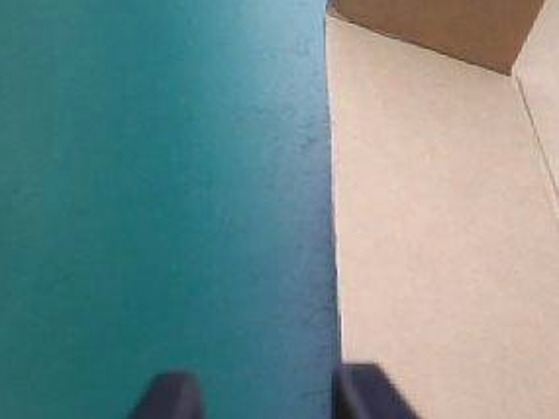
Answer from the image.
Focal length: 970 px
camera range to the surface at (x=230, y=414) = 33 cm
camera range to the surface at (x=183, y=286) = 38 cm
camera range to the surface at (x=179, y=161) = 44 cm
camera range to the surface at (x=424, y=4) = 44 cm
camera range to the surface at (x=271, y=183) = 42 cm
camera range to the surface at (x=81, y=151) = 45 cm
